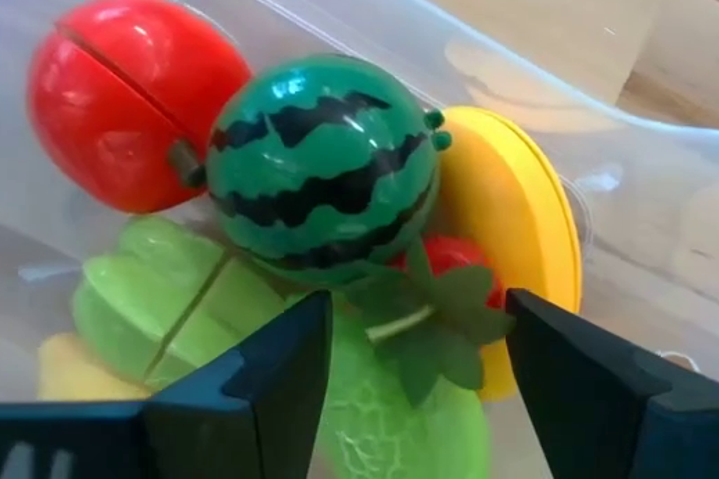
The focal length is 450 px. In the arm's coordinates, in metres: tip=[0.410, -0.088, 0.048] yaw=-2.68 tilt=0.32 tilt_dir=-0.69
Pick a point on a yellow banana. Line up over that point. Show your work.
Yellow banana: at (539, 230)
Going straight down, the gripper lands at: (420, 304)
Gap right in the image ~ 0.032 m
Gap up in the image ~ 0.018 m
Image right, in the arm's axes = (cos(yaw), sin(yaw)) = (cos(-2.68), sin(-2.68)) = (-0.895, -0.445)
Image up, in the arm's axes = (-sin(yaw), cos(yaw)) = (0.445, -0.895)
Move = gap right * image right + gap up * image up = 0.032 * (-0.895, -0.445) + 0.018 * (0.445, -0.895) = (-0.021, -0.030) m
New position = tip + move = (0.410, -0.088) + (-0.021, -0.030) = (0.389, -0.118) m
Distance to move = sqrt((-0.021)**2 + (-0.030)**2) = 0.037 m
Lined up already (within 0.02 m)? 0.037 >= 0.02, so no
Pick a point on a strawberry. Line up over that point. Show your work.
Strawberry: at (455, 263)
Going straight down, the gripper lands at: (420, 304)
Gap right in the image ~ 0.009 m
Gap up in the image ~ 0.009 m
Image right, in the arm's axes = (cos(yaw), sin(yaw)) = (cos(-2.68), sin(-2.68)) = (-0.895, -0.445)
Image up, in the arm's axes = (-sin(yaw), cos(yaw)) = (0.445, -0.895)
Move = gap right * image right + gap up * image up = 0.009 * (-0.895, -0.445) + 0.009 * (0.445, -0.895) = (-0.004, -0.012) m
New position = tip + move = (0.410, -0.088) + (-0.004, -0.012) = (0.406, -0.100) m
Distance to move = sqrt((-0.004)**2 + (-0.012)**2) = 0.013 m
Lined up already (within 0.02 m)? 0.013 < 0.02, so yes
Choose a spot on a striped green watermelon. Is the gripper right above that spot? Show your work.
Striped green watermelon: at (320, 168)
Going straight down, the gripper lands at: (420, 304)
Gap right in the image ~ -0.022 m
Gap up in the image ~ 0.033 m
Image right, in the arm's axes = (cos(yaw), sin(yaw)) = (cos(-2.68), sin(-2.68)) = (-0.895, -0.445)
Image up, in the arm's axes = (-sin(yaw), cos(yaw)) = (0.445, -0.895)
Move = gap right * image right + gap up * image up = -0.022 * (-0.895, -0.445) + 0.033 * (0.445, -0.895) = (0.034, -0.020) m
New position = tip + move = (0.410, -0.088) + (0.034, -0.020) = (0.444, -0.108) m
Distance to move = sqrt(0.034**2 + (-0.020)**2) = 0.039 m
Lined up (within 0.02 m)? 0.039 >= 0.02, so no
